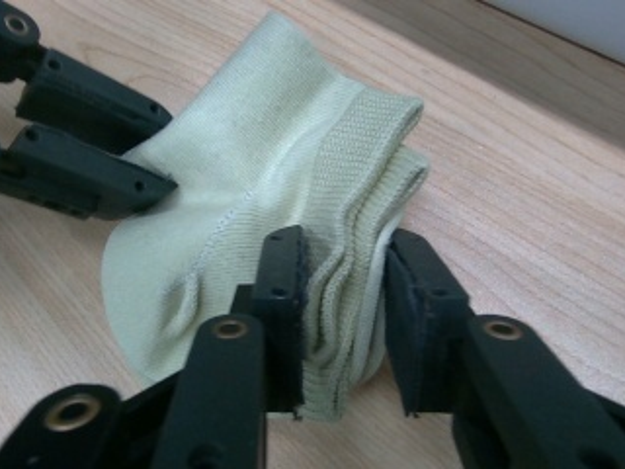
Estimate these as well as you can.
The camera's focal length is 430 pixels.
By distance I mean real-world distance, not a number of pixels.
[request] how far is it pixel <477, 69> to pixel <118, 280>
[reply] It comes to 12.4 centimetres.
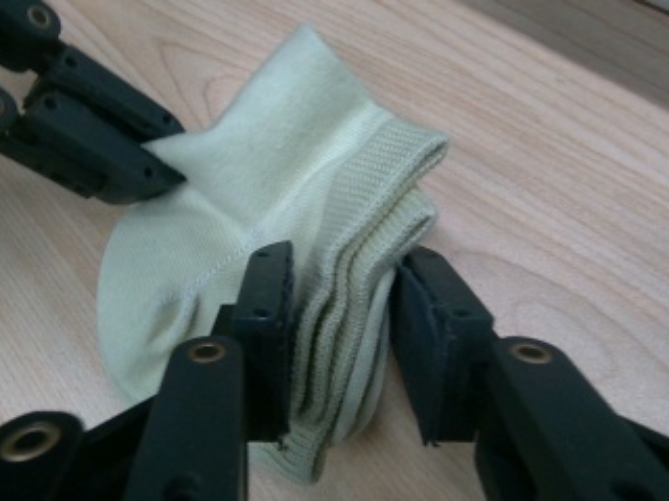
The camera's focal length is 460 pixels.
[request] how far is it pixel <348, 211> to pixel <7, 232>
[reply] It comes to 12.9 centimetres.
